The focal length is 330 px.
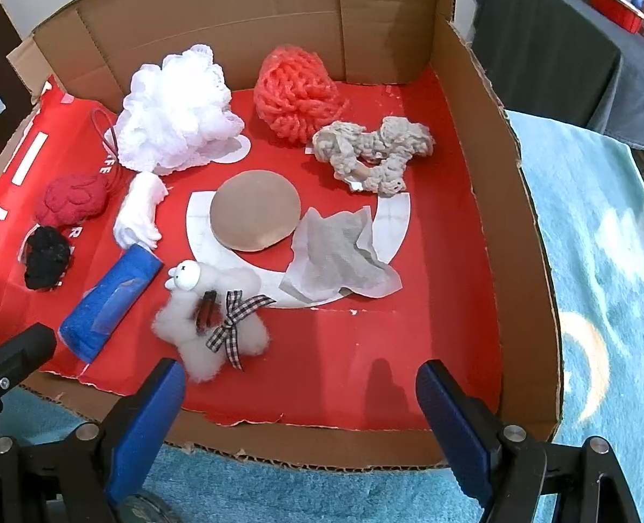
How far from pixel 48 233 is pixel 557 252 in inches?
13.18

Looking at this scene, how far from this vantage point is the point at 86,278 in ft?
0.607

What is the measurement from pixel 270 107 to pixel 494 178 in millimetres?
139

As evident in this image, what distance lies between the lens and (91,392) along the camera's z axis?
0.132 m

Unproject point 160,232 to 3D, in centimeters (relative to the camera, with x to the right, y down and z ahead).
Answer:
(-10.2, -1.9, 19.4)

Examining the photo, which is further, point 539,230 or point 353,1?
point 353,1

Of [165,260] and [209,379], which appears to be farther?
[165,260]

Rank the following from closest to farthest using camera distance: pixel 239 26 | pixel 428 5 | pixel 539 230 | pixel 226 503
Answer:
pixel 539 230
pixel 226 503
pixel 428 5
pixel 239 26

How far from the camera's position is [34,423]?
142 mm

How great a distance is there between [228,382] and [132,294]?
76 mm

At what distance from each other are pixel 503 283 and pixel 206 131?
7.16 inches

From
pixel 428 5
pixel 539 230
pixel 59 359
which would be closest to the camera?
pixel 539 230

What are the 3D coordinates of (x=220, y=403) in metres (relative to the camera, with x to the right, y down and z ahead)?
(-0.048, 0.068, 0.144)

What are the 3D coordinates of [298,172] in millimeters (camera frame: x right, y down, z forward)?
(-15, -58, 211)

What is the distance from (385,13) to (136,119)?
18.6 cm

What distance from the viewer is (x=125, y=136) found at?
0.571 feet

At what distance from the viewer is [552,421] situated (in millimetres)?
73

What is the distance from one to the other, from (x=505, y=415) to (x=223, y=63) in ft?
0.989

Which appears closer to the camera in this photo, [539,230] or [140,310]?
[539,230]

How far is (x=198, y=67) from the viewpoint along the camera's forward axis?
176 mm

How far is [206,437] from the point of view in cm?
11.1

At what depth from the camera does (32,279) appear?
6.63 inches

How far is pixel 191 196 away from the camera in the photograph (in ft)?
0.672
